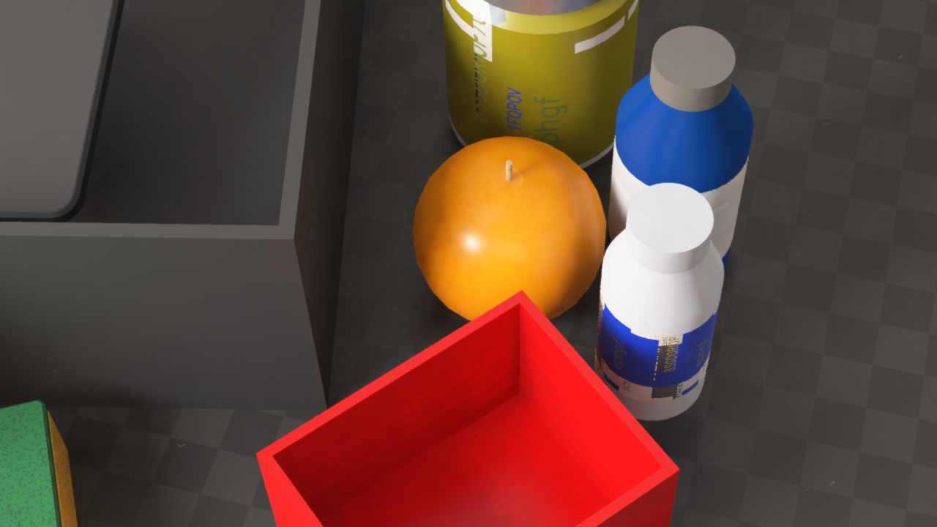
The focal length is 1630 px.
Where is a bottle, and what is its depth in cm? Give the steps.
Pixel: (684, 130)
Edge pixels: (615, 130), (748, 154)
Apparent span = √((748 - 615)² + (154 - 130)²) = 135 px
Real span ≈ 5.0 cm
Distance from the camera = focal length · real span / apparent span = 1630 · 5.0 / 135 = 60.4 cm
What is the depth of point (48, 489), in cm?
58.9
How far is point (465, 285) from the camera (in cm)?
62.5
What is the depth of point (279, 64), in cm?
74.8
